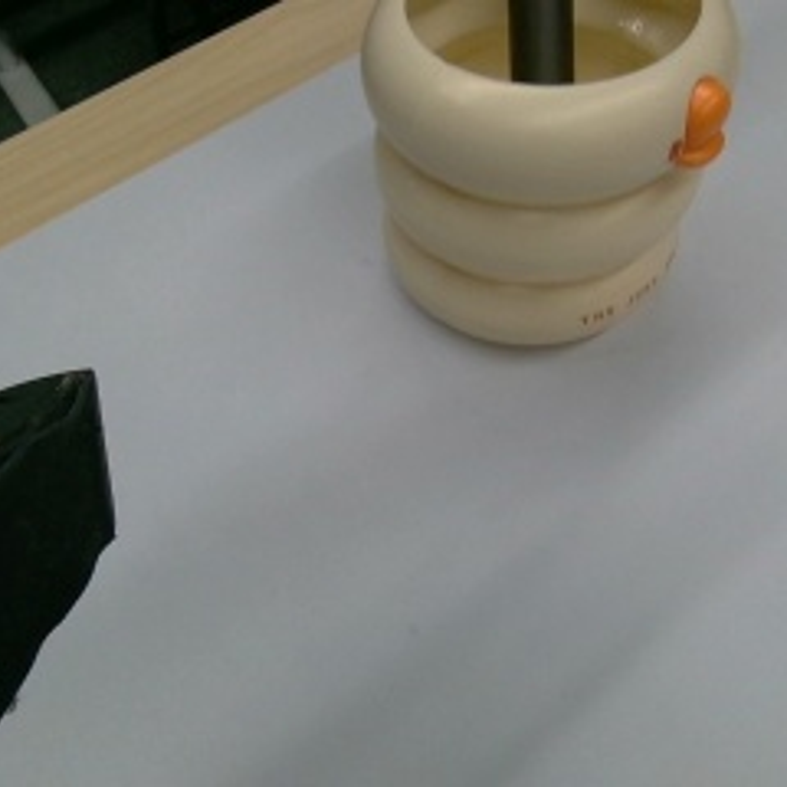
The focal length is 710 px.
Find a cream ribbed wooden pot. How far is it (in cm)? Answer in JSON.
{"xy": [539, 178], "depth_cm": 17.8}
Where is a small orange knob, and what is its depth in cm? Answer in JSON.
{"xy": [700, 145], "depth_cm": 17.8}
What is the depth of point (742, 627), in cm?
19.6
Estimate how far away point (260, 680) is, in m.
0.197
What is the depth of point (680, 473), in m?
0.220
